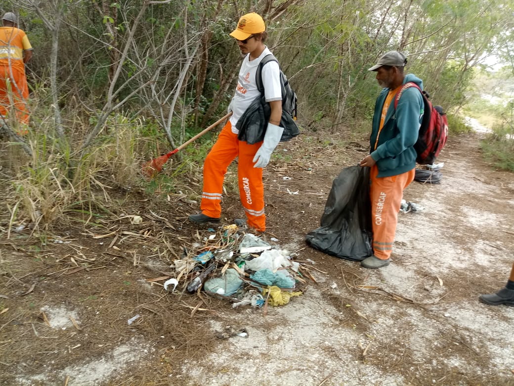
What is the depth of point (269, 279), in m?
2.943
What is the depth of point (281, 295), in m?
2.842
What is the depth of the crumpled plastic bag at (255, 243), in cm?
328.7
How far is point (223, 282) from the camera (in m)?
2.885
